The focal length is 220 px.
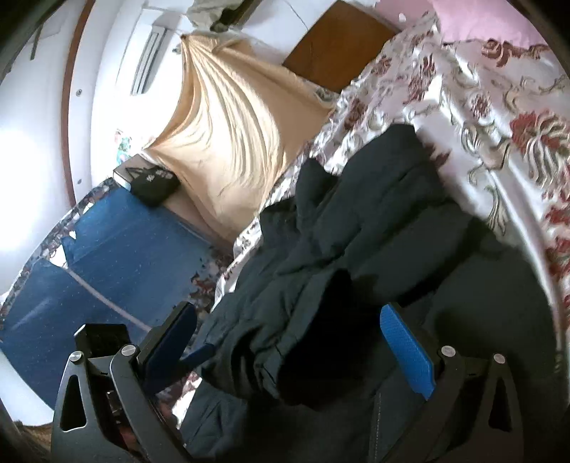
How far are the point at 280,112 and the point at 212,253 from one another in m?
1.01

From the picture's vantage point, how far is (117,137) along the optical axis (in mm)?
1902

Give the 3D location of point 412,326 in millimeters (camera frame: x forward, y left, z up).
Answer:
(77, -53, -36)

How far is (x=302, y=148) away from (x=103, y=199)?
1417 millimetres

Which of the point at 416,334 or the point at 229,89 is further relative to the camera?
the point at 229,89

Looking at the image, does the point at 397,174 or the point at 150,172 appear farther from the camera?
the point at 150,172

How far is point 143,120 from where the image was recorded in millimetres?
1718

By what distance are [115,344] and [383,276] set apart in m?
0.29

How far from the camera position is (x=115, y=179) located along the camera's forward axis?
1284 mm

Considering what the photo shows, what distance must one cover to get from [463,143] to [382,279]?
171 mm

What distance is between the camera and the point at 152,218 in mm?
1278

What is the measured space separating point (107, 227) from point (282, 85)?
1489 millimetres

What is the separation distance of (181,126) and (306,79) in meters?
1.05

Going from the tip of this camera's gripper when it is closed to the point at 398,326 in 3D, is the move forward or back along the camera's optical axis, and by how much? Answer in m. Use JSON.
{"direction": "back", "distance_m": 0.046}

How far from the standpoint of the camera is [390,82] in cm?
45.6

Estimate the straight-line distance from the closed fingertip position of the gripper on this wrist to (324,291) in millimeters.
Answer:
38

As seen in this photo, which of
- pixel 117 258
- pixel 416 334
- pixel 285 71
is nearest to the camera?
pixel 416 334

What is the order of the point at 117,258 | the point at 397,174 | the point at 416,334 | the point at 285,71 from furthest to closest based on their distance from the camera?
the point at 285,71 > the point at 117,258 > the point at 397,174 > the point at 416,334

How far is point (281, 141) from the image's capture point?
3.698 feet

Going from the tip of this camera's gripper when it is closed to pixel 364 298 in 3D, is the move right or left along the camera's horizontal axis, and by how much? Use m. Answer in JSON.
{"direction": "right", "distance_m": 0.058}

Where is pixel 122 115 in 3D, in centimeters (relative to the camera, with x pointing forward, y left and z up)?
(170.9, 192.3, 146.5)

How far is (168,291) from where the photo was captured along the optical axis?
1.06 meters

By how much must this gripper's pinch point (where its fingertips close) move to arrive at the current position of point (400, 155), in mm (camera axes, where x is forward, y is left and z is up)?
(72, -123, 129)

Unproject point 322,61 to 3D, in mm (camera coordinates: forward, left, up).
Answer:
(1082, -241, 1193)

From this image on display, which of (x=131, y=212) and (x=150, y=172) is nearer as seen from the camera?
(x=131, y=212)

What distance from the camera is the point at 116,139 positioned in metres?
1.92

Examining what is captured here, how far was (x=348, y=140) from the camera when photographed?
0.49 metres
